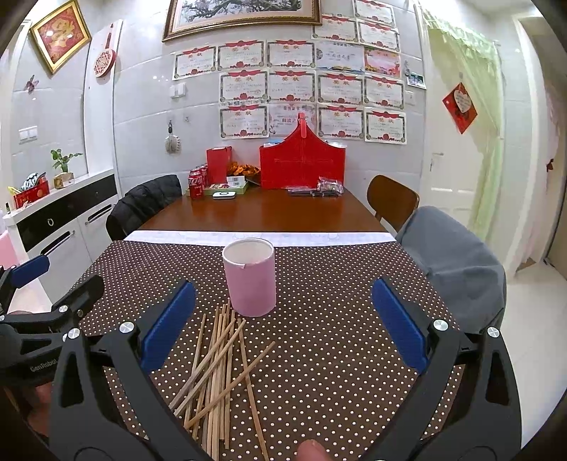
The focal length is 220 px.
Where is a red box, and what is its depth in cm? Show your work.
Location: (219, 157)
Opposite edges: (207, 165), (230, 164)
Size in pixels = sqrt((230 - 207)**2 + (165 - 164)**2) = 23 px
True size ~ 11.8 cm
Distance = focal length * true size / size in pixels = 220 * 11.8 / 23 = 112.9 cm
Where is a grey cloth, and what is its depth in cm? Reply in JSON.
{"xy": [467, 276], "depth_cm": 34.3}
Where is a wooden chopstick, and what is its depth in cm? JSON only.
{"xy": [243, 344], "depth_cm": 27.5}
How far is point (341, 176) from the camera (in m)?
1.038
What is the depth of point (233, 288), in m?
0.314
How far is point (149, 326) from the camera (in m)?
0.065
